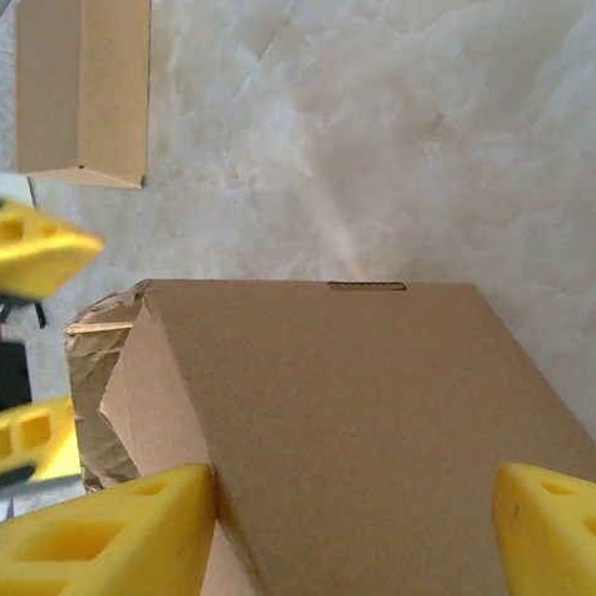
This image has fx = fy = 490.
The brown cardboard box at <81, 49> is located 397 millimeters from the end effector's fingertips.
